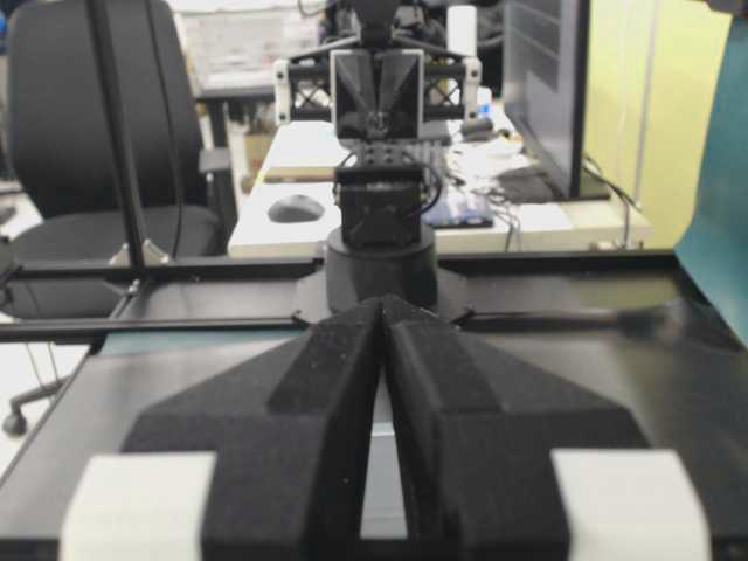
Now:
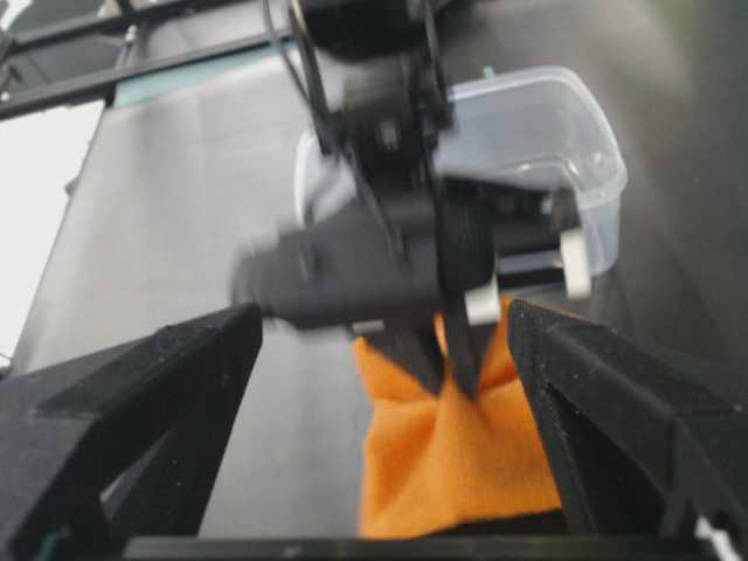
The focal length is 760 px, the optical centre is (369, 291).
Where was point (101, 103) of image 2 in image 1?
[86, 347]
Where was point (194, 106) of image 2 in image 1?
[178, 373]
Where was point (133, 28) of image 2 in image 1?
[138, 282]
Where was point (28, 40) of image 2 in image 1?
[34, 269]
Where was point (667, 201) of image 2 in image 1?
out of view
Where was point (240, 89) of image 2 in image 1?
[227, 365]
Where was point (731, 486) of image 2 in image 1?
on the gripper
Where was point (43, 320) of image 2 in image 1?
out of view
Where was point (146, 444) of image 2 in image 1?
on the gripper
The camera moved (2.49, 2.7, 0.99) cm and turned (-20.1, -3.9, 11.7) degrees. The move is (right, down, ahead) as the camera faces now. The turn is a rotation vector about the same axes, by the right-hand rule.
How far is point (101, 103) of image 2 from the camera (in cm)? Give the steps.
Match in image 1: (86, 347)
Lens distortion: small
Corrected for the turn = (86, 347) rotated by (20.1, 3.9, -11.7) degrees = (128, 131)
Parallax in y = 131 - 103 = 28 px
Pixels from centre = 131 - 291 = -160 px
Depth = (focal length * move down - pixels from centre * move ahead) / parallax = (760 * 2.7 - (-160) * 0.99) / 28 = (2052 - (-158.4)) / 28 = 2210.4 / 28 = 78.9 cm
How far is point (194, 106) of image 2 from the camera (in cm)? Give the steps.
Match in image 1: (178, 373)
Lens distortion: small
Corrected for the turn = (178, 373) rotated by (20.1, 3.9, -11.7) degrees = (223, 137)
Parallax in y = 137 - 106 = 31 px
Pixels from centre = 137 - 291 = -154 px
Depth = (focal length * move down - pixels from centre * move ahead) / parallax = (760 * 2.7 - (-154) * 0.99) / 31 = (2052 - (-152.46)) / 31 = 2204.46 / 31 = 71.1 cm
